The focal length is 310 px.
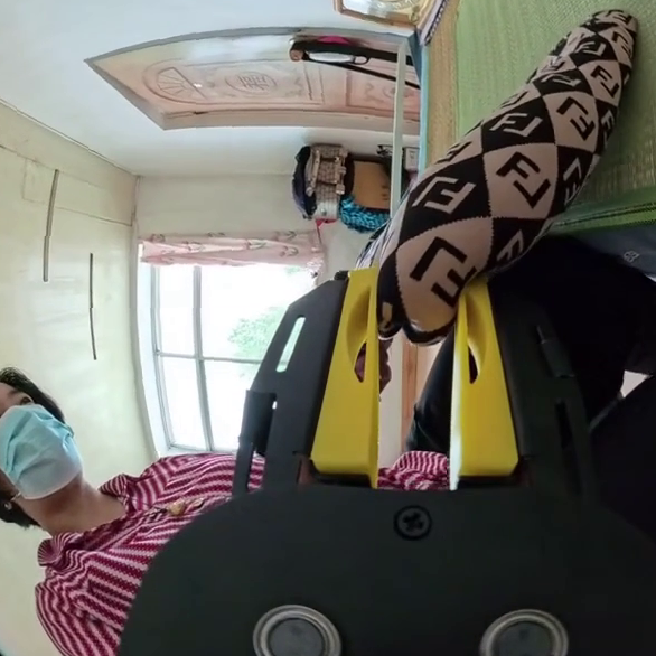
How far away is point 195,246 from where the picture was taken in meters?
3.24

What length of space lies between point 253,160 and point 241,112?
79.3cm

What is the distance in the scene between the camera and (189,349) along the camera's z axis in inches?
152.40

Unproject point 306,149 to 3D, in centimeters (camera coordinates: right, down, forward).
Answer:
(-23.9, -139.3, 226.0)

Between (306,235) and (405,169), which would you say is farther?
(306,235)

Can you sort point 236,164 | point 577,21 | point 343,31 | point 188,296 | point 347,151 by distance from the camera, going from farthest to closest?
point 188,296 > point 236,164 > point 347,151 > point 343,31 > point 577,21

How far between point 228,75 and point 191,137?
977 mm

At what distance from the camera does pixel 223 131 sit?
2149 millimetres

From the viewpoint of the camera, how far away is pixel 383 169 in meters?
2.41

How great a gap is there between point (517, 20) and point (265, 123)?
6.993 feet

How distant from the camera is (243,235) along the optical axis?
322.1 cm

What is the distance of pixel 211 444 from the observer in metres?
4.19

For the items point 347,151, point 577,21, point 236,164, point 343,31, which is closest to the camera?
point 577,21

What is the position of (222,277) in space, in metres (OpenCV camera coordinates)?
(-1.238, -0.546, 3.565)

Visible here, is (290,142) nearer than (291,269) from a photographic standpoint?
Yes

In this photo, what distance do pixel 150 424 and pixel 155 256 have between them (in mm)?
2233

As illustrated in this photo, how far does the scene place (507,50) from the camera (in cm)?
36.4

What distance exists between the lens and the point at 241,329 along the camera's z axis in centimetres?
369.2

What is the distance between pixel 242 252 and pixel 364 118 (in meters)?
1.85

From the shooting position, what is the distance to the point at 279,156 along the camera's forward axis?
265.9 centimetres

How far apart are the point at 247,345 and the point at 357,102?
9.263 ft

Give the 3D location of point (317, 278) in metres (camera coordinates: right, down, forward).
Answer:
(-0.120, -0.507, 3.243)

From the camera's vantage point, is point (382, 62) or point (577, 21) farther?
point (382, 62)
